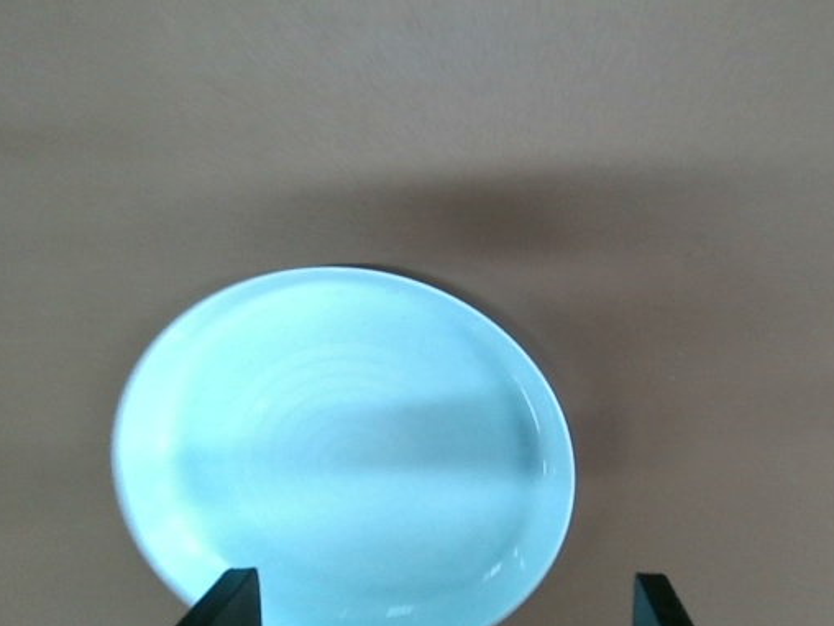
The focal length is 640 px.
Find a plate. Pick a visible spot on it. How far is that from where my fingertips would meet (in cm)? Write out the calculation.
Where the fingertips would meet: at (453, 589), depth: about 16.4 cm
Plate: at (335, 429), depth: about 26.8 cm
Ahead = object depth - fingertip depth = 26.8 - 16.4 = 10.4 cm
Right of the fingertips: about -5.6 cm
Down from the fingertips: about -2.9 cm
Distance = sqrt(ahead^2 + right^2 + down^2) = sqrt(10.4^2 + (-5.6)^2 + (-2.9)^2) = 12.2 cm
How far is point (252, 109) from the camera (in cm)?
22.5
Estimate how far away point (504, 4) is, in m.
0.21
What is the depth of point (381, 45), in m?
0.22
